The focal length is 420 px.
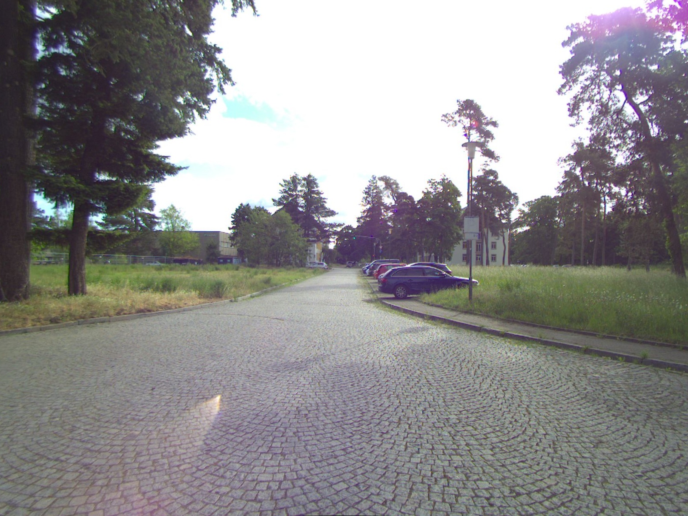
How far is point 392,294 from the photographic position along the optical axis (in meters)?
20.1

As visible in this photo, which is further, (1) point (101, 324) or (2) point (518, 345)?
(1) point (101, 324)

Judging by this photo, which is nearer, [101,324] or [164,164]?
[101,324]

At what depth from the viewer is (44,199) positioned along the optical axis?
1155 cm

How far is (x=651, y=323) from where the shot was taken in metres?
8.95

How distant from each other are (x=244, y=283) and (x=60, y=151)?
10690 millimetres

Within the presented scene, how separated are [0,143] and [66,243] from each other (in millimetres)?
3386

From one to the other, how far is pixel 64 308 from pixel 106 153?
577 centimetres

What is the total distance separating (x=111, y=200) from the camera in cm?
1212

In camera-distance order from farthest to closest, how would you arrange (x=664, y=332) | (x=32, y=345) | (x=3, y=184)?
1. (x=3, y=184)
2. (x=664, y=332)
3. (x=32, y=345)

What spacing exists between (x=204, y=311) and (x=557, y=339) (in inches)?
374

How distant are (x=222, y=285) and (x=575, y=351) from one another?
13752mm

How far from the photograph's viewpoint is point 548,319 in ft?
34.6

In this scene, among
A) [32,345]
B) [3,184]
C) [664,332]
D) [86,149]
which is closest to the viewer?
[32,345]

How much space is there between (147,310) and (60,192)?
154 inches

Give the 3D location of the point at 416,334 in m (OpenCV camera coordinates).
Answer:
(1.55, 1.55, 8.95)

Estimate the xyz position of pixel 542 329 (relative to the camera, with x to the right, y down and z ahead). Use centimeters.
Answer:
(473, 163, 1005)

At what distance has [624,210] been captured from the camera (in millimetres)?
30419

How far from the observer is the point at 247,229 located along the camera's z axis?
7376cm

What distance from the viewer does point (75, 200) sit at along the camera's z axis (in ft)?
37.1

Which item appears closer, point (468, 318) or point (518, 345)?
point (518, 345)

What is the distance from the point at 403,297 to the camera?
18127mm

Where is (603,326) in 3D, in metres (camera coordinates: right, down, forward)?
(5.73, 1.46, 9.32)
